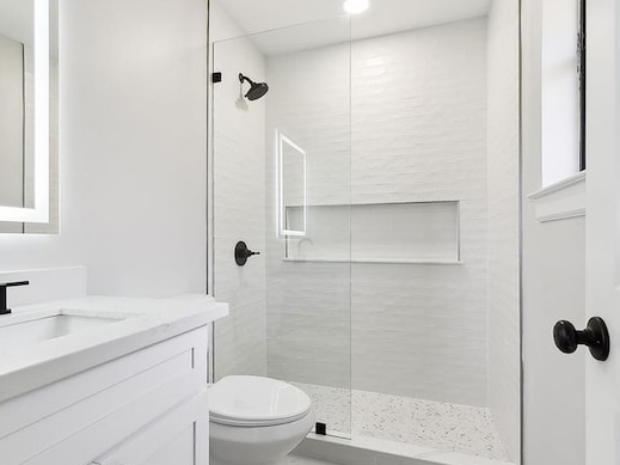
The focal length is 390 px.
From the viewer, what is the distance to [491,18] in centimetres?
241

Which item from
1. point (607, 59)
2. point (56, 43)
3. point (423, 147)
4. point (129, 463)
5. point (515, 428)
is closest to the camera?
point (607, 59)

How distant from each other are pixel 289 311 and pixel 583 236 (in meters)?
1.48

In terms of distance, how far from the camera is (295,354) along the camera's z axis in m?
2.16

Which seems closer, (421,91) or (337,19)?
(337,19)

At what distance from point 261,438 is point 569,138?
152cm

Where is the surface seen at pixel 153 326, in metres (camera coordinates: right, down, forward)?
(-0.33, 0.20, 0.81)

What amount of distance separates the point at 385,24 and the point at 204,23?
1.17 m

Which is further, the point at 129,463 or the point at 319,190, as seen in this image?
the point at 319,190

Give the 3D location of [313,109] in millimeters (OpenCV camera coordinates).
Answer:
(19, -694, 2203)

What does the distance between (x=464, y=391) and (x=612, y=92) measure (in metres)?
2.44

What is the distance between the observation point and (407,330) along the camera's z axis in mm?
2680

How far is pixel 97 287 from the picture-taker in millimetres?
1426

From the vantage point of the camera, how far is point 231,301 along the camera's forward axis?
2217 mm

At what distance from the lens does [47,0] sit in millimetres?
1238

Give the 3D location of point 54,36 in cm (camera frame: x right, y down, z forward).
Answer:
(-84, -64, 126)

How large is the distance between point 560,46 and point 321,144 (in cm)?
114

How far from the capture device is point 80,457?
648 millimetres

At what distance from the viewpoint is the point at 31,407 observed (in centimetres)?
57

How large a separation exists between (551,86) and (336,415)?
1784 mm

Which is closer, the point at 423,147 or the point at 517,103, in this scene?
the point at 517,103

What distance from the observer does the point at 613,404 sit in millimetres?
541

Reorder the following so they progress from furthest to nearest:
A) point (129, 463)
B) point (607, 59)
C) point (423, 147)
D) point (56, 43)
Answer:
point (423, 147) > point (56, 43) > point (129, 463) > point (607, 59)
